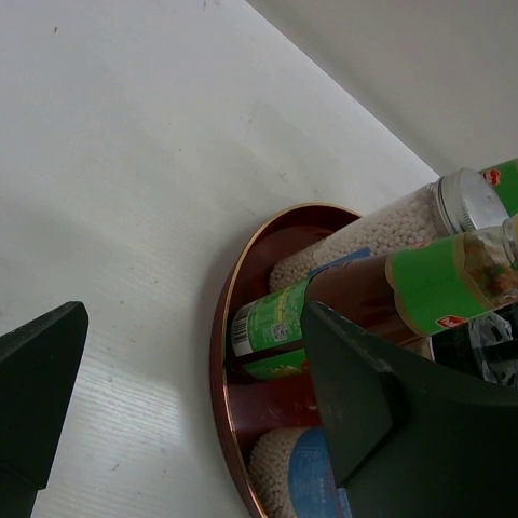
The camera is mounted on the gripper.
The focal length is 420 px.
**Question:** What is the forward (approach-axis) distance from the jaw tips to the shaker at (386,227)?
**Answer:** 90 mm

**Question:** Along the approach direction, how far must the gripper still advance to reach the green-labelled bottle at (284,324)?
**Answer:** 40 mm

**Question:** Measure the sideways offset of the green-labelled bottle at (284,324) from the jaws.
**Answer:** right: 48 mm

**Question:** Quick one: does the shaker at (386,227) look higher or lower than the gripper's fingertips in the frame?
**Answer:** higher

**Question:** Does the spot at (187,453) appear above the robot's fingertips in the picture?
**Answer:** no

